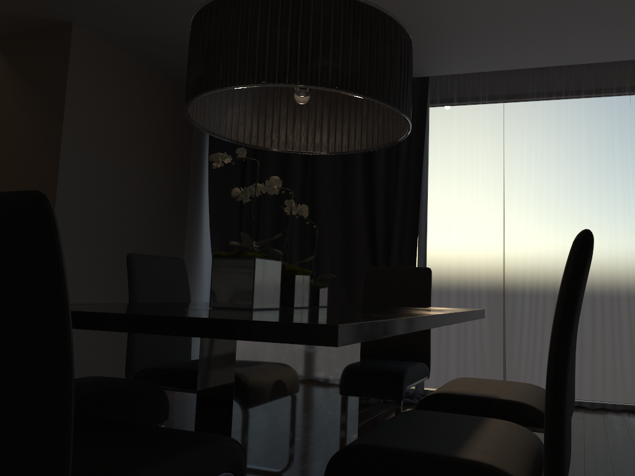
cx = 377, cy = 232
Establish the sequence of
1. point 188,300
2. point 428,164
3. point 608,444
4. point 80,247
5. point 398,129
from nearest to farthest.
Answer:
point 398,129 → point 188,300 → point 608,444 → point 80,247 → point 428,164

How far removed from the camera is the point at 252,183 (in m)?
4.82

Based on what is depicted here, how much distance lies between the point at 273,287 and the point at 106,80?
2.93 metres

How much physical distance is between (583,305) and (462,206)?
1221mm

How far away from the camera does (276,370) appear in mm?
1659

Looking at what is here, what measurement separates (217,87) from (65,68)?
2.47 meters

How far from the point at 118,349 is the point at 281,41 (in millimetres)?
3118

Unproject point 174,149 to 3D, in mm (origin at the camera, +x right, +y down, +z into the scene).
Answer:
(-1679, -687, 4516)

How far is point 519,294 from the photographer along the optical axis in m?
4.30

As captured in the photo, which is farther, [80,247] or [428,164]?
[428,164]

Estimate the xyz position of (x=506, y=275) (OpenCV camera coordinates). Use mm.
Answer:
(1031, 342, 4346)

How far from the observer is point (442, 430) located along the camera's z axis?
1335mm

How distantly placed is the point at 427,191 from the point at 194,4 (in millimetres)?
2277

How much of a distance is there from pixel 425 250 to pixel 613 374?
170 cm

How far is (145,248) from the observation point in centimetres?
418

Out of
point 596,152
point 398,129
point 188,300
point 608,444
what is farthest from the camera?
point 596,152

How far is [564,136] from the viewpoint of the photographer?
14.4ft

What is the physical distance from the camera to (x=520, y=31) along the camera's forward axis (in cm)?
347

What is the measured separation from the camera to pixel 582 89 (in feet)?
14.3

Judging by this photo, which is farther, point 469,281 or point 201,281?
point 201,281

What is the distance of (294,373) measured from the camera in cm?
177

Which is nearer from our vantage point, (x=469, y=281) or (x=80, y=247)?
(x=80, y=247)

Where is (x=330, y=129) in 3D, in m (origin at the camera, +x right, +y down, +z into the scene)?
(-0.17, -0.38, 2.03)
